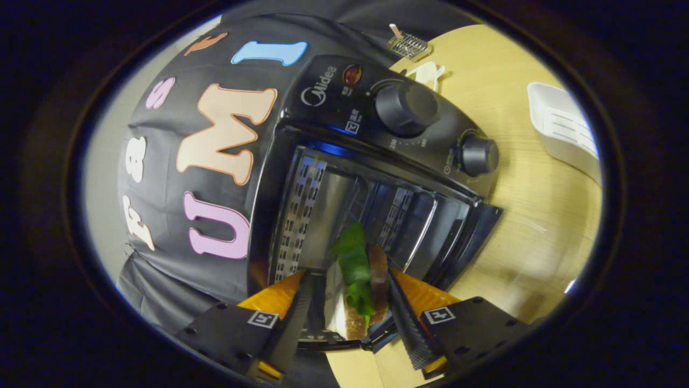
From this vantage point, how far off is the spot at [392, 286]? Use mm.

108 mm

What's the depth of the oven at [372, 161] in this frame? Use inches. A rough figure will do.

4 in

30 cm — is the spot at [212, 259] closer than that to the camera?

no

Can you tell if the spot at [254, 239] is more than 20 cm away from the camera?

no

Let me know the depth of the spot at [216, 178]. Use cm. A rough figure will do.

50 cm

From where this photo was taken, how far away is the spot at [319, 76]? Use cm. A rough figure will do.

7 cm

